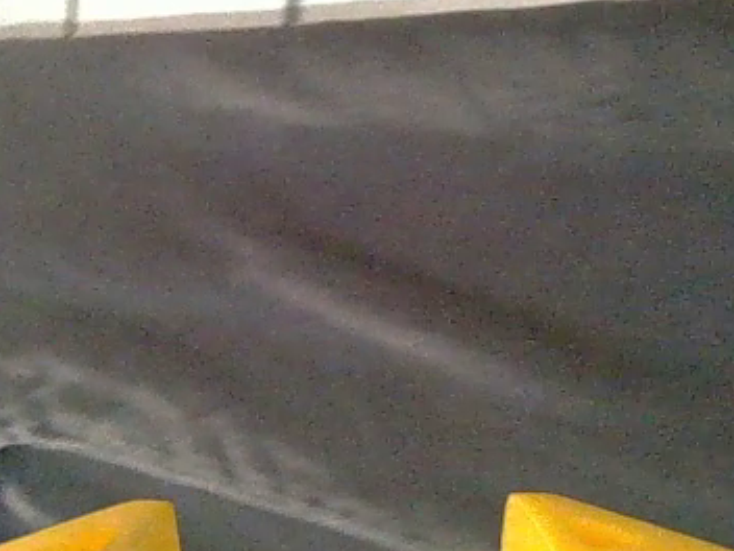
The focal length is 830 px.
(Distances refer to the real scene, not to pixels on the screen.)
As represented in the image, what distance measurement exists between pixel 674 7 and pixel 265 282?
121mm

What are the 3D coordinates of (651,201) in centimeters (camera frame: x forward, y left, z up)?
(16.7, -5.7, 1.5)

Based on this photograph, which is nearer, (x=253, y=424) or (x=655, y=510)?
(x=655, y=510)

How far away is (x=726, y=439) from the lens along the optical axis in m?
0.162

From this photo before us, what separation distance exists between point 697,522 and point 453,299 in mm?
67

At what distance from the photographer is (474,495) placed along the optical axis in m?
0.193

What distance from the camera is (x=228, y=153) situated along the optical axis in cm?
23.1

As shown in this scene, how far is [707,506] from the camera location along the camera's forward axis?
165 mm

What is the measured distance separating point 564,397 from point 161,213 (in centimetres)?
13.1

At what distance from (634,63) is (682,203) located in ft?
0.097

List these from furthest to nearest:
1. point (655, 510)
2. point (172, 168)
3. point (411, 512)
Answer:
point (172, 168), point (411, 512), point (655, 510)

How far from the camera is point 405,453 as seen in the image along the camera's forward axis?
0.662 ft

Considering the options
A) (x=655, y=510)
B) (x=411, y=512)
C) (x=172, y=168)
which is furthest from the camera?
(x=172, y=168)

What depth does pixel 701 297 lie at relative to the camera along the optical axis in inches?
6.41

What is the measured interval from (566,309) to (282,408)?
8.0 cm

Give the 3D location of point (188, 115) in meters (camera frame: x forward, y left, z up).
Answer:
(0.240, 0.053, 0.047)

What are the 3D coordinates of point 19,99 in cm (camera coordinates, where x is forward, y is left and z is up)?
(28.2, 12.3, 6.2)

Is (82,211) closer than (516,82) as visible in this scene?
No

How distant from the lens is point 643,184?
16.7 cm

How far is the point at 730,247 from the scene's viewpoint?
159 millimetres

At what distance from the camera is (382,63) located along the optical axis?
20.0 cm

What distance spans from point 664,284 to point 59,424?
0.183 m

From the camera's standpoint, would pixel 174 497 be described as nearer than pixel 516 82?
No
